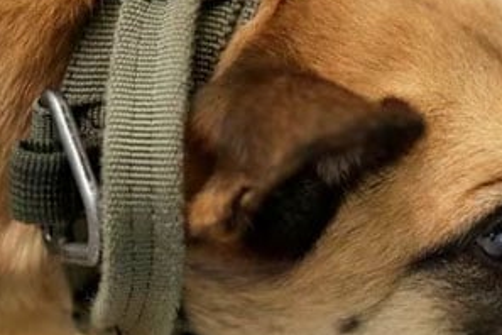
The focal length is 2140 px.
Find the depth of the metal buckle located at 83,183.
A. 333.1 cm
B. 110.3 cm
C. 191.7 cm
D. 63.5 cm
D
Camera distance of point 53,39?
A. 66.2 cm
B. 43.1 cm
A
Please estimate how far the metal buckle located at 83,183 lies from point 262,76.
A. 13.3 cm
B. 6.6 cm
B
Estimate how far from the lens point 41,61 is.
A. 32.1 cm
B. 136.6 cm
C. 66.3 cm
C
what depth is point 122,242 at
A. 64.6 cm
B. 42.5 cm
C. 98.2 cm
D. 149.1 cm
A
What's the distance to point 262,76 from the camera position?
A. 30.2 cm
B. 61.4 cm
B
